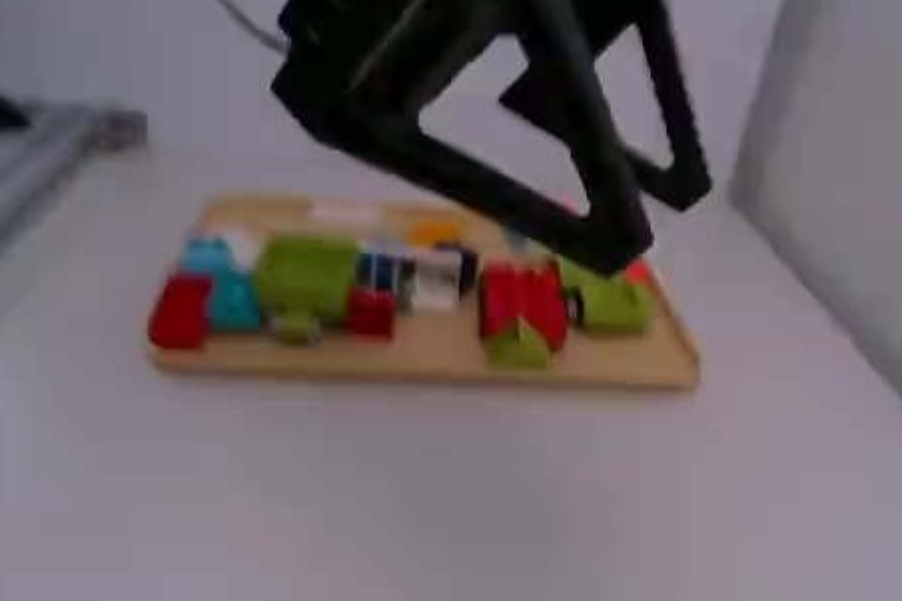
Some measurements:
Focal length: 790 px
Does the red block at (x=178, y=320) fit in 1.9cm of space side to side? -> no
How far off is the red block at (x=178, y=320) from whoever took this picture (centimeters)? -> 50.2cm
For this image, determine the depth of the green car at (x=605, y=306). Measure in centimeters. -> 58.3cm
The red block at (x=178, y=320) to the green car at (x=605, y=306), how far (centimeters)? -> 29.8cm
